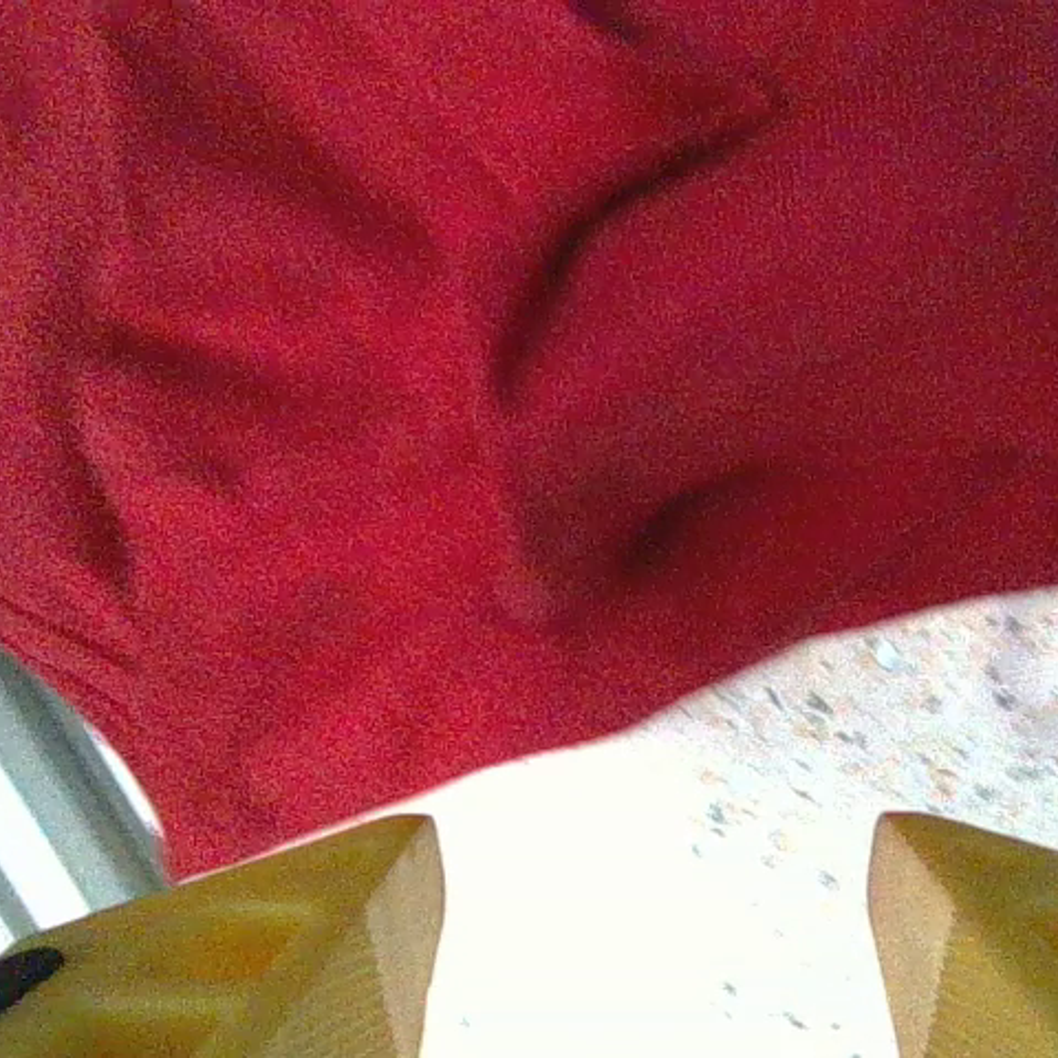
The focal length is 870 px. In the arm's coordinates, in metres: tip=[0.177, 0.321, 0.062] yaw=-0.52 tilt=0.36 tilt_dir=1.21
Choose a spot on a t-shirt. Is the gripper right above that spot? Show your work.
T-shirt: pixel (596, 331)
Spot straight below the gripper: (672, 714)
Error right in the picture: about -0.010 m
Error up in the picture: about 0.061 m
Picture right, in the arm's axes = (cos(yaw), sin(yaw)) = (cos(-0.52), sin(-0.52)) = (0.868, -0.497)
Picture up, in the arm's axes = (-sin(yaw), cos(yaw)) = (0.497, 0.868)
Move = error right * picture right + error up * picture up = -0.010 * (0.868, -0.497) + 0.061 * (0.497, 0.868) = (0.022, 0.058) m
New position = tip + move = (0.177, 0.321) + (0.022, 0.058) = (0.199, 0.379) m
Distance to move = sqrt(0.022^2 + 0.058^2) = 0.062 m
Lined up (within 0.02 m)? 0.062 >= 0.02, so no
